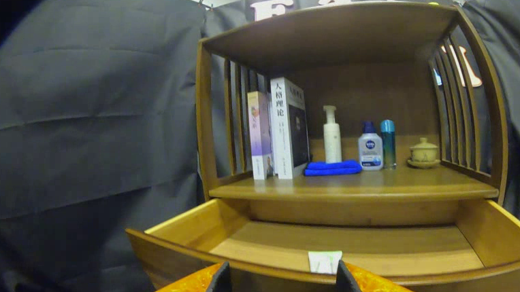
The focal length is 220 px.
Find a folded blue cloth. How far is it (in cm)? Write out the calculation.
Location: (332, 168)
Edge pixels: (304, 169), (362, 167)
Size in the image = sqrt((362 - 304)^2 + (169 - 167)^2) = 58 px
Actual size: about 13.8 cm
Depth = focal length * actual size / size in the image = 220 * 13.8 / 58 = 52.3 cm
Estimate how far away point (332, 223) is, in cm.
46.7
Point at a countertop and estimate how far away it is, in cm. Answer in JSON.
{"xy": [393, 185], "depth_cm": 35.3}
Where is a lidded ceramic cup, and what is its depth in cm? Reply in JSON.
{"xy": [423, 153], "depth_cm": 47.6}
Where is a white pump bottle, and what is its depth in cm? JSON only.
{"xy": [331, 135], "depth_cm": 56.2}
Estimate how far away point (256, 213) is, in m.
0.53
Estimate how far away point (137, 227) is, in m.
0.77
